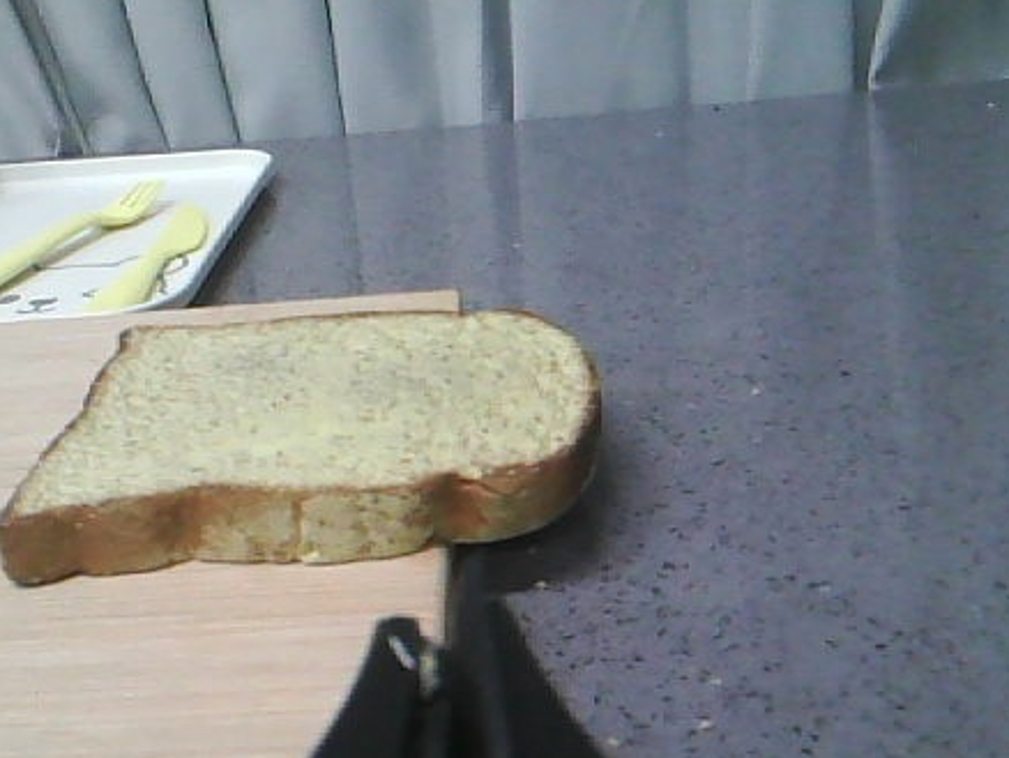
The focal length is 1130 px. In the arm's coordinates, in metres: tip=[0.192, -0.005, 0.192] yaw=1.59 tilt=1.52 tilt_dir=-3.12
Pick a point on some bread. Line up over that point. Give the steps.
Bread: at (314, 436)
Spot straight below the gripper: below the picture
Error right in the picture ≈ -0.037 m
Error up in the picture ≈ 0.161 m
Picture right, in the arm's axes = (cos(yaw), sin(yaw)) = (cos(1.59), sin(1.59)) = (-0.019, 1.000)
Picture up, in the arm's axes = (-sin(yaw), cos(yaw)) = (-1.000, -0.019)
Move = error right × picture right + error up × picture up = -0.037 × (-0.019, 1.000) + 0.161 × (-1.000, -0.019) = (-0.160, -0.040) m
Target = tip + move = (0.192, -0.005) + (-0.160, -0.040) = (0.032, -0.045) m
Length of the move = √((-0.160)² + (-0.040)²) = 0.165 m
Lined up already (within 0.02 m)? 0.165 ≥ 0.02, so no
